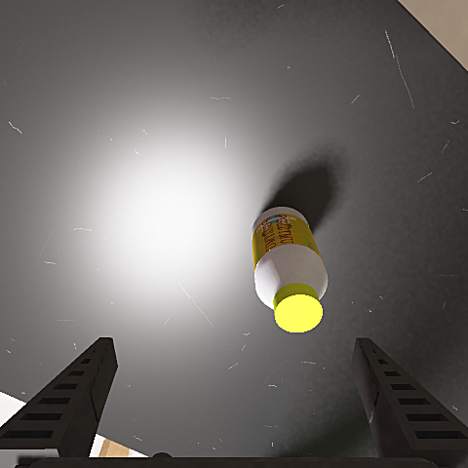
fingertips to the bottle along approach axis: 11.1 centimeters
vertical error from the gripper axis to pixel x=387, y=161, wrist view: up: 0.9 centimeters
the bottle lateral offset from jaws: right: 3.6 centimeters
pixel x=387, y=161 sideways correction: right: 12.4 centimeters
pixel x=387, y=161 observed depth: 31.7 centimeters
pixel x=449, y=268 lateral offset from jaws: right: 20.0 centimeters
